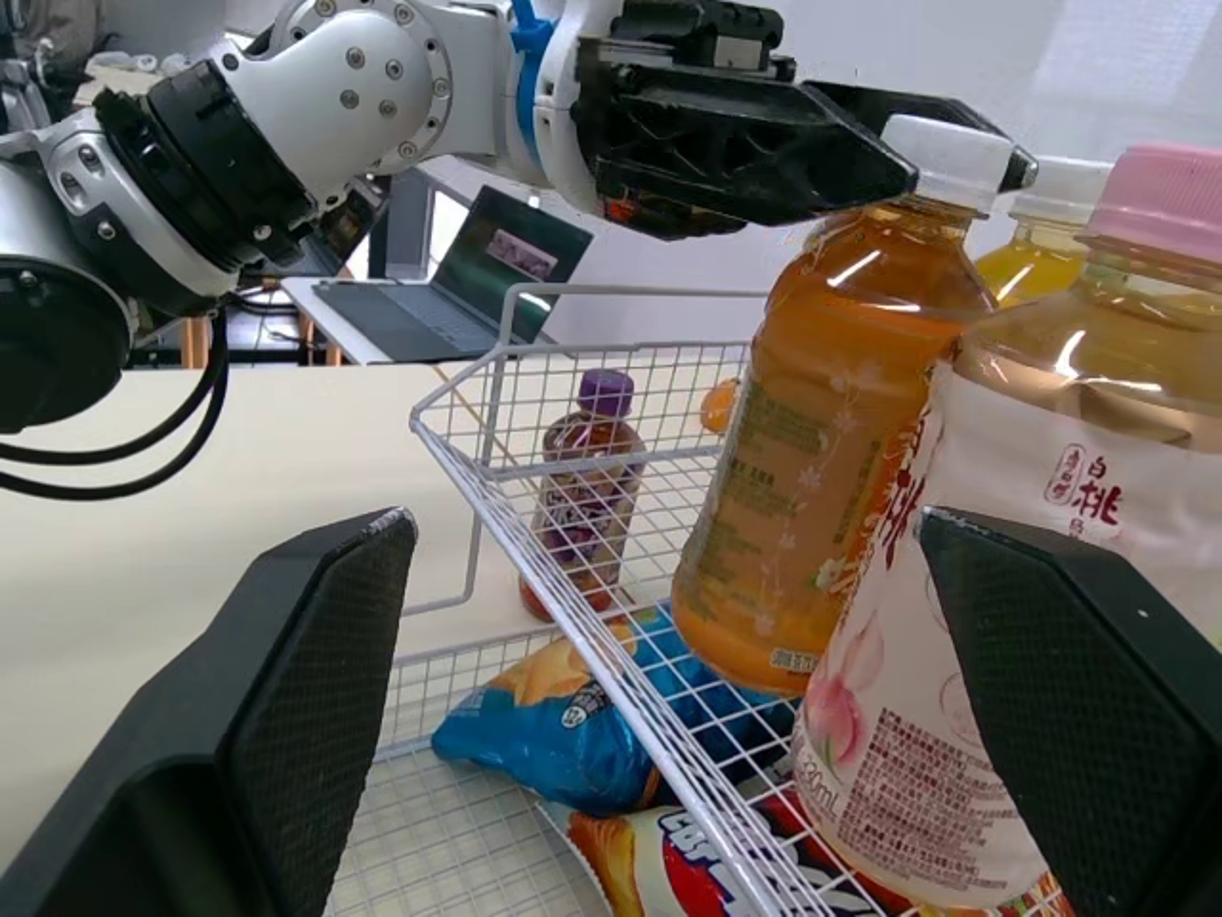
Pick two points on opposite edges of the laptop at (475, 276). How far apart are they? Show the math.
Physical size ≈ 38.9 cm
Edge pixels: (369, 339), (567, 223)
Size in the image = √((567 − 369)² + (339 − 223)²) = 229 px
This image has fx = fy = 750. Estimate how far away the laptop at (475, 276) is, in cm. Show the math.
Distance from the camera = focal length × physical size / size in the image = 750 × 38.9 / 229 = 127.4 cm
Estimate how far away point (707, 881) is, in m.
0.244
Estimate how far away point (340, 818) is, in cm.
7.5
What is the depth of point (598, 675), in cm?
17.9
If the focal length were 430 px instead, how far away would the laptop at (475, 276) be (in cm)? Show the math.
Distance from the camera = focal length × physical size / size in the image = 430 × 38.9 / 229 = 73.0 cm
